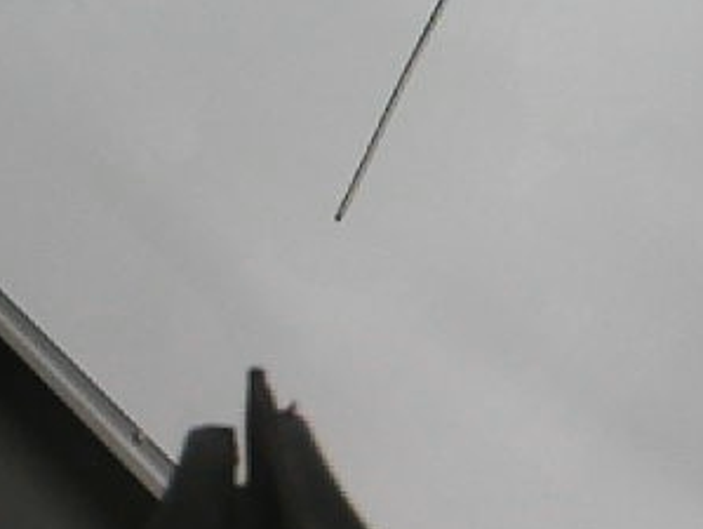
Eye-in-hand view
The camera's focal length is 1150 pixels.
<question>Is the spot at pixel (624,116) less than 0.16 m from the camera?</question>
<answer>no</answer>
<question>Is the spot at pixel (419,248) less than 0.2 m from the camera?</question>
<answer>no</answer>
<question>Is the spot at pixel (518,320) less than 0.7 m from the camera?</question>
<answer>yes</answer>
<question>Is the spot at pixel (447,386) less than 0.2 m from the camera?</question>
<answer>no</answer>
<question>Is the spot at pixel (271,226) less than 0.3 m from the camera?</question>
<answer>no</answer>
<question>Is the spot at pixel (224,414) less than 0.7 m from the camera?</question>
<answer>yes</answer>
